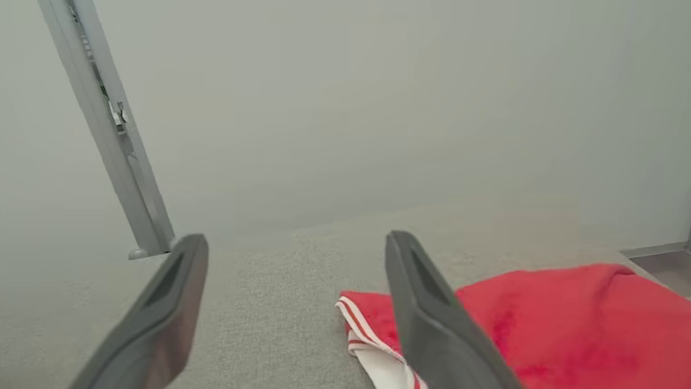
- Could you estimate how far pixel column 119, row 281 is from the camera in inches? Write numbers in words.
- Seventeen inches.
- Could you estimate how far pixel column 380, row 287 is from the camera in inches? Write numbers in words.
- Fifteen inches.
- Could you estimate how far pixel column 244, row 222 is from the camera in inches? Write numbers in words.
- Thirty-one inches.
